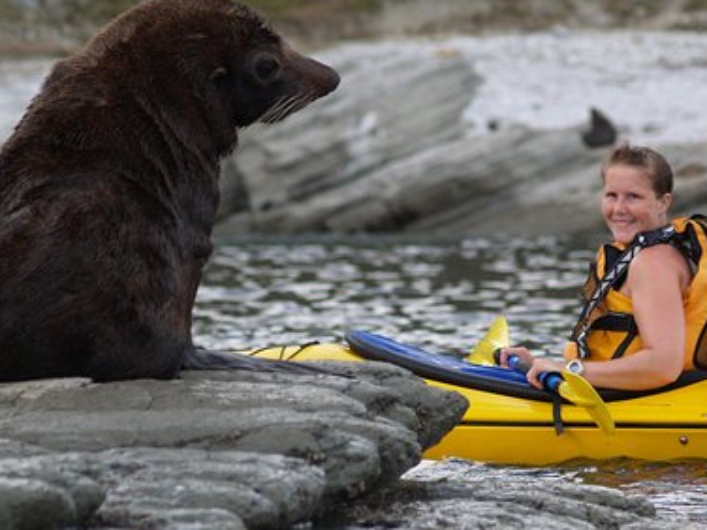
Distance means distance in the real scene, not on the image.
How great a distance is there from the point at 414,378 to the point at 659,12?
4193cm

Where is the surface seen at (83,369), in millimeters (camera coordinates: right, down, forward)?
(-804, 311, 11568)

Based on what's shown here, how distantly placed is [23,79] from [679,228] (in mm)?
30035

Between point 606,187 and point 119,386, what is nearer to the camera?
point 119,386

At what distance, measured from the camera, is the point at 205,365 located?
12198 mm

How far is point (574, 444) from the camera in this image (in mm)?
14604

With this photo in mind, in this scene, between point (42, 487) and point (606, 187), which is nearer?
point (42, 487)

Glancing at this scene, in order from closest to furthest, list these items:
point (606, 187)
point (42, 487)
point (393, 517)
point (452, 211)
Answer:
1. point (42, 487)
2. point (393, 517)
3. point (606, 187)
4. point (452, 211)

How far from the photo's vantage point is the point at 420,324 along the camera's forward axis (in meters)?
23.7

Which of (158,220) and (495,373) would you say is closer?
(158,220)

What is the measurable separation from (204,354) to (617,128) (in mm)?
27460

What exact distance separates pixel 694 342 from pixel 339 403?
153 inches

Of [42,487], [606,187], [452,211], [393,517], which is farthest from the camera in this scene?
[452,211]

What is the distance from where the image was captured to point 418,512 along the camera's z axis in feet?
35.7

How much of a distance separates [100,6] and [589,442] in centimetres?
3797

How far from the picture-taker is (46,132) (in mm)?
12029

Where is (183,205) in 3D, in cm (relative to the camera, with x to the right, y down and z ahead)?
(-53, -19, 1218)

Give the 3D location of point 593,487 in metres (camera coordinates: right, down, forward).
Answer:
(0.74, 0.69, 11.97)

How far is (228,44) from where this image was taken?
1261 cm

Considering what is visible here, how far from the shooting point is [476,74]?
40936mm

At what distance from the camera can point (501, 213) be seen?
36266 mm

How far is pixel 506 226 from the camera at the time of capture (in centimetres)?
3602

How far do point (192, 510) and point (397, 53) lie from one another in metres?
32.9
